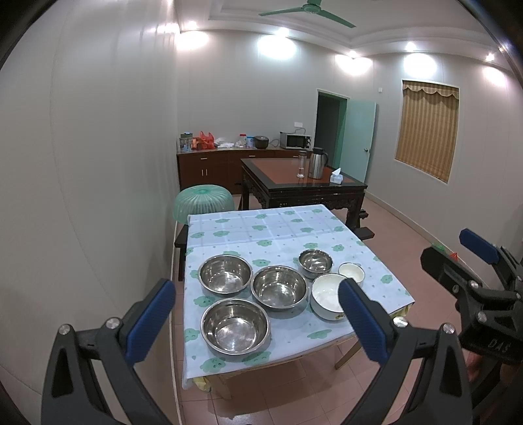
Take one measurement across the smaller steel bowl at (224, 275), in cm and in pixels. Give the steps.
Actual size ≈ 17.7 cm
Opposite edges: (198, 275), (252, 275)
Size in the image = 252 − 198 = 54 px
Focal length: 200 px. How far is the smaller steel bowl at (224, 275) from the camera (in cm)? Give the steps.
Distance from the camera = focal length × actual size ÷ size in the image = 200 × 17.7 ÷ 54 = 65.6 cm
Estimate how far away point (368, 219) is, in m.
2.756
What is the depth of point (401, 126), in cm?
246.6
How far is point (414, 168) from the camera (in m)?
2.431
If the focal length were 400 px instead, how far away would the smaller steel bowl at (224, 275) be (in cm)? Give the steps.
Distance from the camera = focal length × actual size ÷ size in the image = 400 × 17.7 ÷ 54 = 131.1 cm
